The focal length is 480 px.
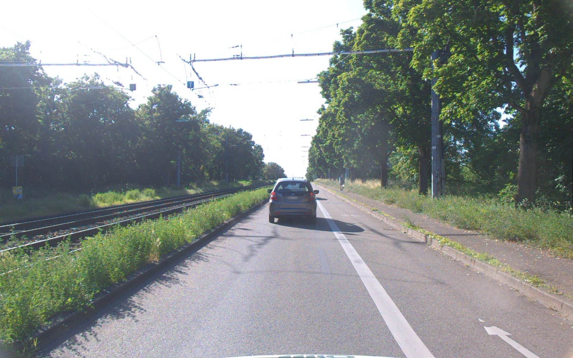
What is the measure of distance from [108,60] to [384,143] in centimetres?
2208

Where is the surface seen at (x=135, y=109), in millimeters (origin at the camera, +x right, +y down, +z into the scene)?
(-20861, -8480, 64432)

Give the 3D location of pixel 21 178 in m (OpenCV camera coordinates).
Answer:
(-23.51, 0.20, 42.03)

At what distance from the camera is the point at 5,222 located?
16294mm

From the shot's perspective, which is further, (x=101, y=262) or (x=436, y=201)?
(x=436, y=201)

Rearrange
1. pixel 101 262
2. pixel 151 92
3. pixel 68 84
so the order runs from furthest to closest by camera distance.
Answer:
pixel 151 92, pixel 68 84, pixel 101 262

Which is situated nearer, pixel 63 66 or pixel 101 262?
pixel 101 262

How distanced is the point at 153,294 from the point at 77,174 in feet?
165

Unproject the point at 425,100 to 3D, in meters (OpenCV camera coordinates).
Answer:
(7.25, -3.91, 26.09)

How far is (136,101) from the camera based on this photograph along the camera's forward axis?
67321 mm

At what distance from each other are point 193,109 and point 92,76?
15.6 m

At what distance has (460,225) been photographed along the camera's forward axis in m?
13.8

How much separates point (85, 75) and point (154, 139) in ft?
36.1

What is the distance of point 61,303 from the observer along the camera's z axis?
4.77 meters

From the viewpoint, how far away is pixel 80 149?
160 feet

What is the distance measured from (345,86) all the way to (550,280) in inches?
761

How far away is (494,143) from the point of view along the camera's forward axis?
2950 centimetres

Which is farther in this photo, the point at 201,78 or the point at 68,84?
the point at 68,84

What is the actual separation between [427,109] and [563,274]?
1801 cm

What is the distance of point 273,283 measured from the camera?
280 inches

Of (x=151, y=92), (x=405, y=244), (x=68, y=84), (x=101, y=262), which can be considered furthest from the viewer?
(x=151, y=92)

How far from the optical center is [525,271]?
24.8 ft

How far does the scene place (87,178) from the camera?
58976 mm
